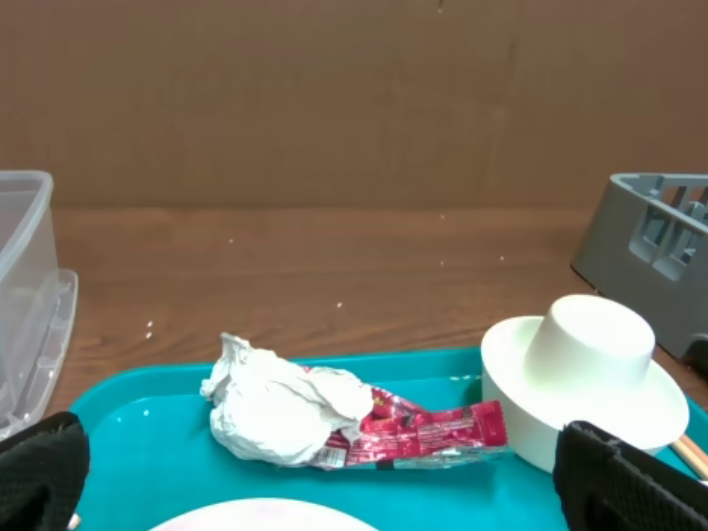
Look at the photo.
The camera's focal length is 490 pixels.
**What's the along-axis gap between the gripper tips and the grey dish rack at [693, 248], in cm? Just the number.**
30.0

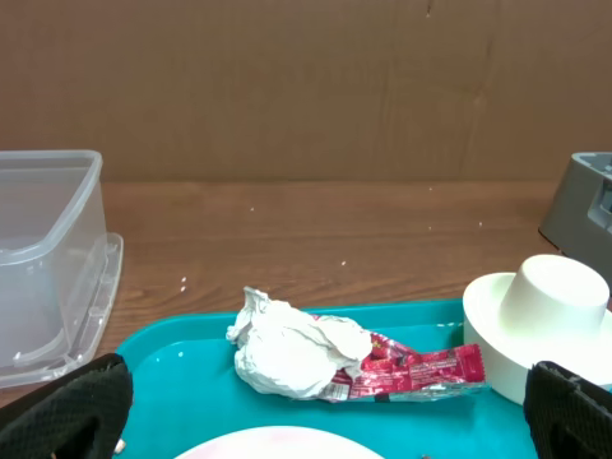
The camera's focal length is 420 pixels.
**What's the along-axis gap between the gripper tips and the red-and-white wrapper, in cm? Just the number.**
13.8

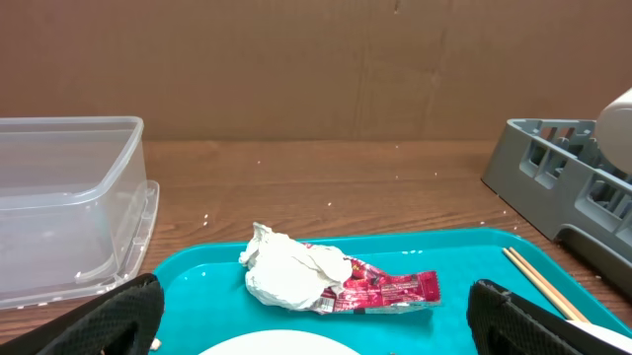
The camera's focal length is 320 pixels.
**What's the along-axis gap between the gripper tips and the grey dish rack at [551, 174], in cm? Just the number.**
30.5

